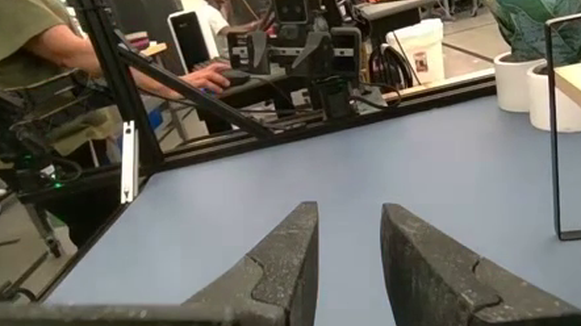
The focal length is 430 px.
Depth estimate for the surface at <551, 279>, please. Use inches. 12.5
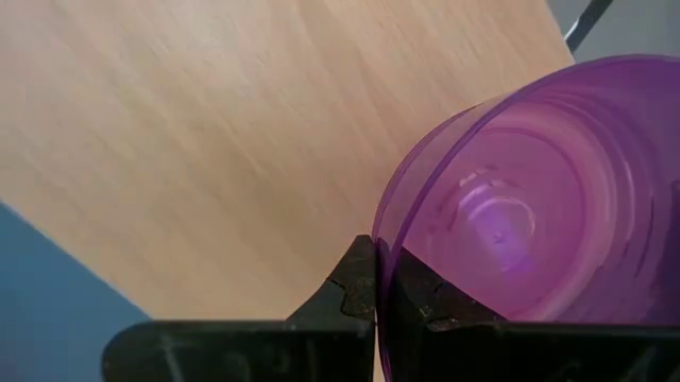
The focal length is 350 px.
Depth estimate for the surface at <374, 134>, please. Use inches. 5.5
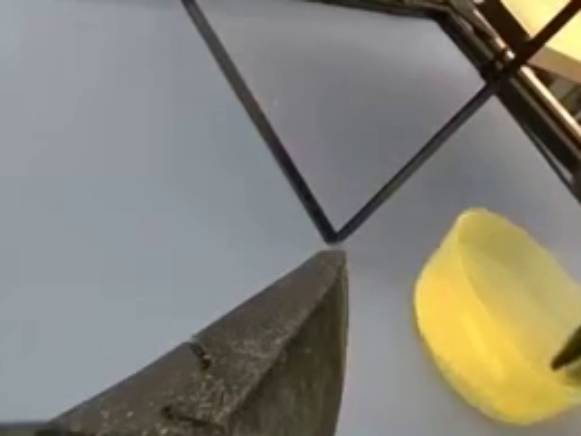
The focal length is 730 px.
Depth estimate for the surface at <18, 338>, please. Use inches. 10.4
